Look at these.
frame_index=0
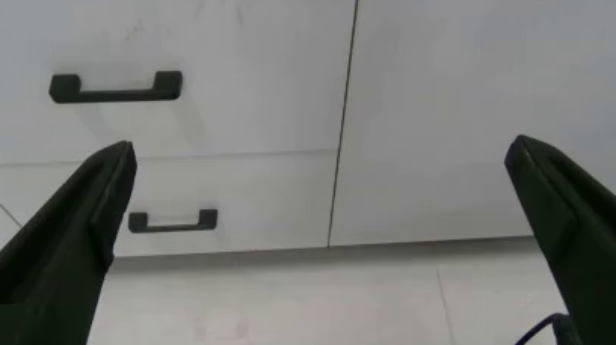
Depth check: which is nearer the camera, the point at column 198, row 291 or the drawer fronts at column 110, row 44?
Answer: The closer one is the drawer fronts at column 110, row 44.
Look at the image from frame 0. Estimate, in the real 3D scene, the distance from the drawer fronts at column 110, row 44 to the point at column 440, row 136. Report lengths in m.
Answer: Just about 0.304 m.
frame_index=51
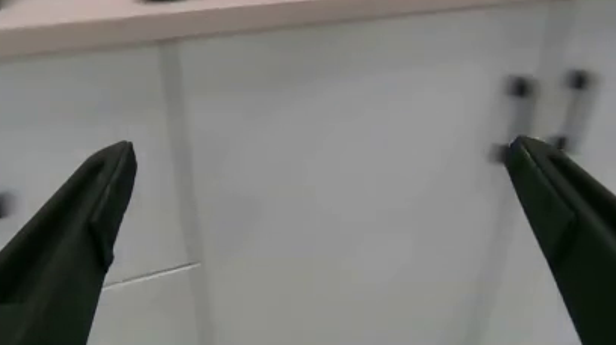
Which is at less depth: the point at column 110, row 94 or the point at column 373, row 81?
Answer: The closer one is the point at column 110, row 94.
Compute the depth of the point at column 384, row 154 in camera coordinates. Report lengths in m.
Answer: 0.510 m from the camera.
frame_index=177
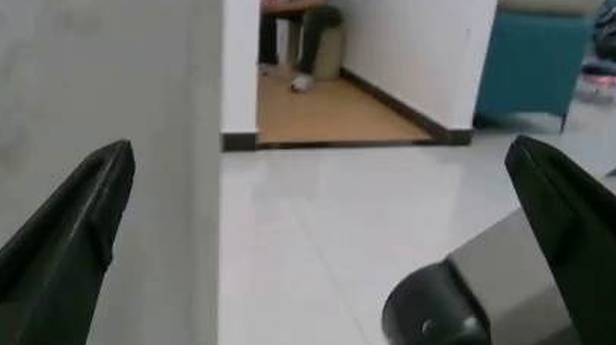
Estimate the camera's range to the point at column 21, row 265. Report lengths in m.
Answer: Approximately 0.084 m.
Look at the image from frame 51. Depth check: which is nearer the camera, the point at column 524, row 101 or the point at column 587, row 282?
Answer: The closer one is the point at column 587, row 282.
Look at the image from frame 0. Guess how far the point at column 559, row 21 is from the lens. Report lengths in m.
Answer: Looks like 0.383 m.
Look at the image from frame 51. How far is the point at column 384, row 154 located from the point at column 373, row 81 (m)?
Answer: Around 0.083 m, point to point.
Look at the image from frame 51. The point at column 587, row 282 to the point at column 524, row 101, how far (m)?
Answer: About 0.509 m apart.
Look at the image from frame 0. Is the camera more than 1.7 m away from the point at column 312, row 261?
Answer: Nope
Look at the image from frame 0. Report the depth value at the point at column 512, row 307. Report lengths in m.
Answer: Its depth is about 0.725 m.
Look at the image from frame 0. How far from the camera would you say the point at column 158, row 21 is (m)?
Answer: I'd estimate 0.352 m.
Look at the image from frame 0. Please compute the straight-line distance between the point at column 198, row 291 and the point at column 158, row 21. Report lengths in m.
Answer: It's about 0.470 m.
